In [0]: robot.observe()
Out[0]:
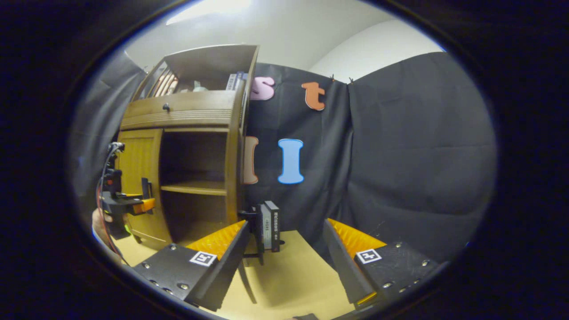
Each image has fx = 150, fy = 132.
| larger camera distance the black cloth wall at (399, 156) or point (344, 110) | point (344, 110) |
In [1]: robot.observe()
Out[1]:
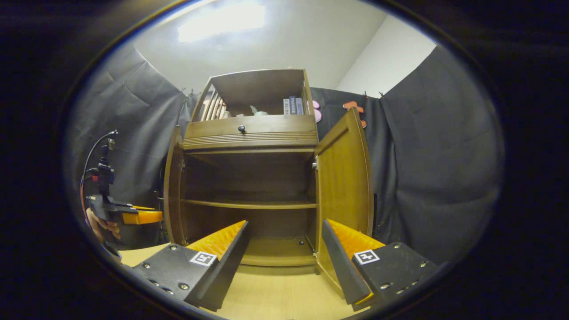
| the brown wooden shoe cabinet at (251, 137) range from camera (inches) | 19 |
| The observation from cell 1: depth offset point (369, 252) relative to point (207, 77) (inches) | -64 |
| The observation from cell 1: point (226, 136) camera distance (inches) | 19 |
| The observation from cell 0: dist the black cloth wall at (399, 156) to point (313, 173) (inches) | 21 |
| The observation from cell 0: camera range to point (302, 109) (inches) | 34 |
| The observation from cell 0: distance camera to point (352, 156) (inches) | 36 |
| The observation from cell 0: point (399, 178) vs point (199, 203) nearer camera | point (399, 178) |
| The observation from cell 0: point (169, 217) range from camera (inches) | 22 |
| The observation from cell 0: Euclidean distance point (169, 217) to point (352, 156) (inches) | 50 |
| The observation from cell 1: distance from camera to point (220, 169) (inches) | 31 |
